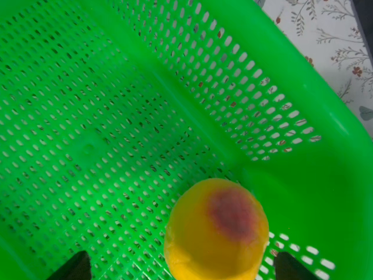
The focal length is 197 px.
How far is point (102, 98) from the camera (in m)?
0.185
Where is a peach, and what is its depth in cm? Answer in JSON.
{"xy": [217, 239], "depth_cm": 11.5}
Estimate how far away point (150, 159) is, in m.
0.185
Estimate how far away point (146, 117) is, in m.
0.190
